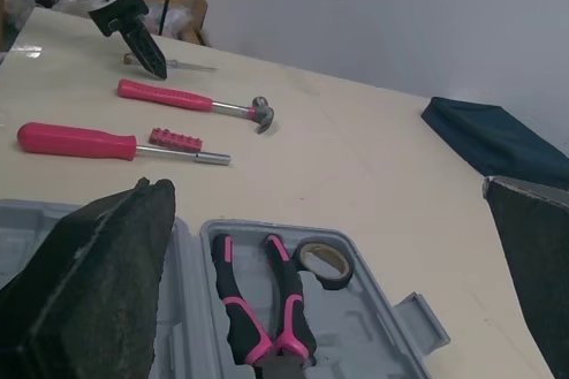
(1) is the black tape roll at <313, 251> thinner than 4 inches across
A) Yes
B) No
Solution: A)
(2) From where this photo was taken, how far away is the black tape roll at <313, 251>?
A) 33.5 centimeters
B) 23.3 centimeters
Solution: A)
